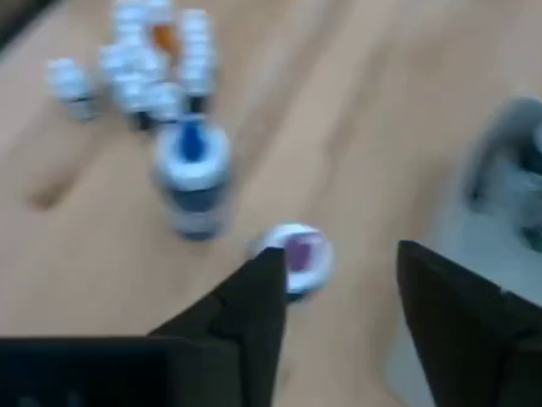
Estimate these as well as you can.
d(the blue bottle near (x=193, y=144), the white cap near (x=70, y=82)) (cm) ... 12.2
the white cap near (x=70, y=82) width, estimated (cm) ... 1.9
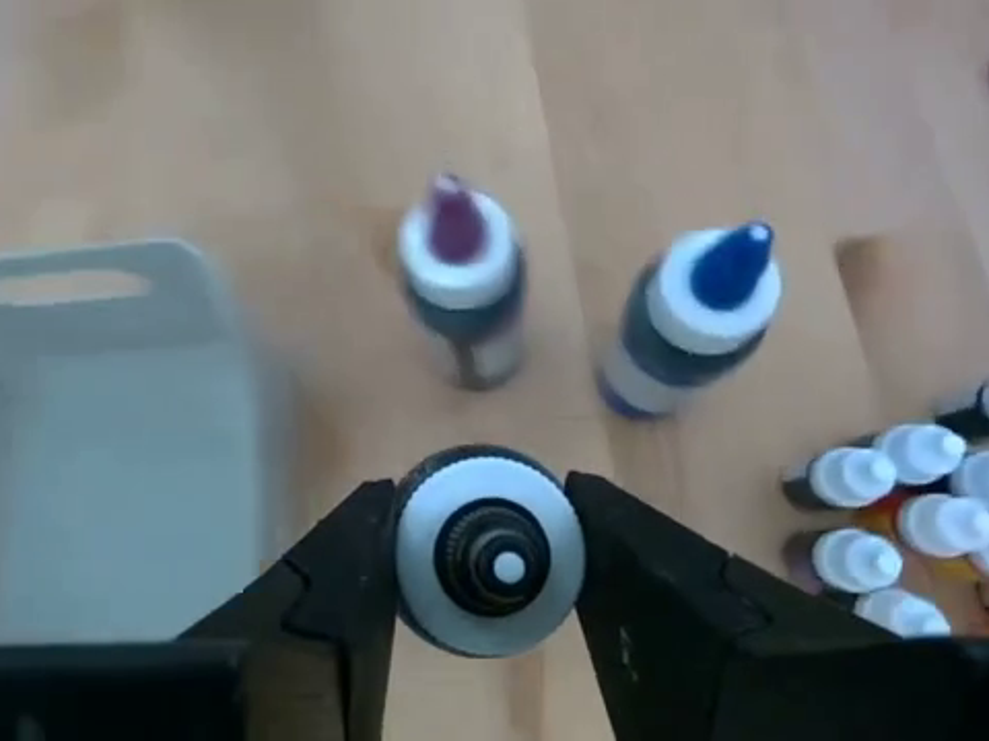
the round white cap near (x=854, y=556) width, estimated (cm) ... 1.7
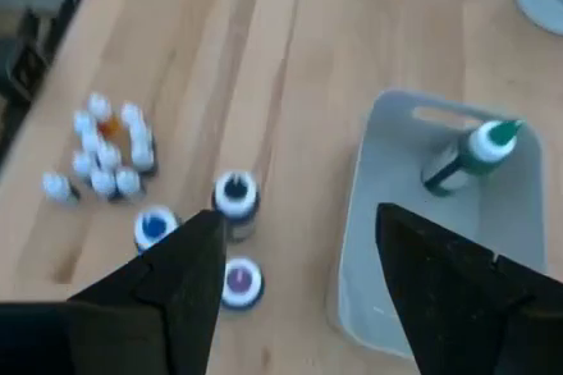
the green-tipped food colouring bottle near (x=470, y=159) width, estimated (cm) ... 3.4
